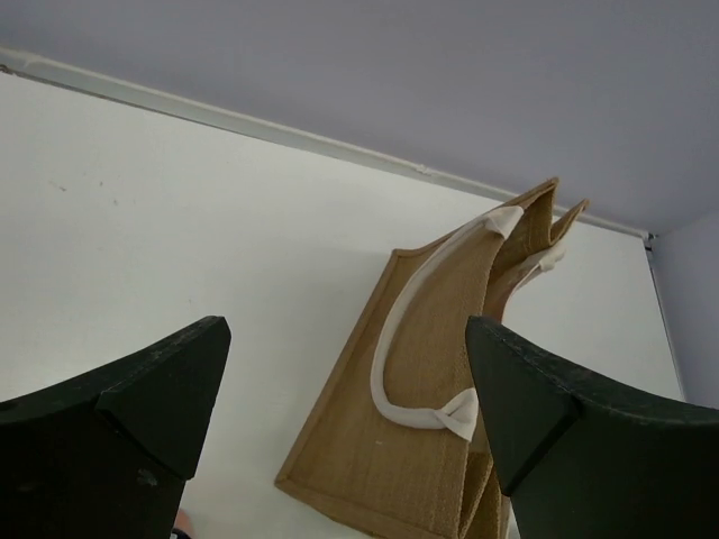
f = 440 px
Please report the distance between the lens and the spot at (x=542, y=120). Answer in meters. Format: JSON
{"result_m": 0.589}
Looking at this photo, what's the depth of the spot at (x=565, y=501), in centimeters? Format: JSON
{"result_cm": 7.9}
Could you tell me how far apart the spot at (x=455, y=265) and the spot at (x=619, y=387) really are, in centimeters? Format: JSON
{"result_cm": 30.0}
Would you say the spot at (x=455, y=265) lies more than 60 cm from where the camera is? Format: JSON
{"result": false}
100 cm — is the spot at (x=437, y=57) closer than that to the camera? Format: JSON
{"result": true}
